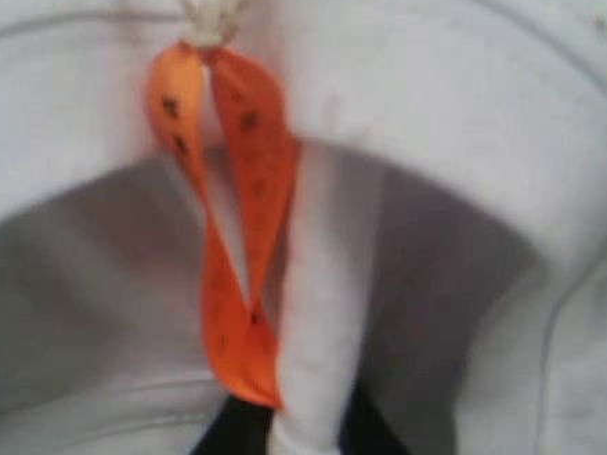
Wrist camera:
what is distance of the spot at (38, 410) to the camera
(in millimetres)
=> The spot at (38, 410) appears at a camera distance of 123 millimetres.
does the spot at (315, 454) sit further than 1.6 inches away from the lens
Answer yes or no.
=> Yes
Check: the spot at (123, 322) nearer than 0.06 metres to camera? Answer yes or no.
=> No
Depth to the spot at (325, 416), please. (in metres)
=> In camera coordinates, the spot at (325, 416) has a depth of 0.09 metres.
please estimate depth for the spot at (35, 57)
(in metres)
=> The spot at (35, 57) is at a depth of 0.10 metres.
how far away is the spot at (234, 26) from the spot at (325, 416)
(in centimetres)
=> distance from the spot at (325, 416) to the spot at (234, 26) is roughly 6 centimetres
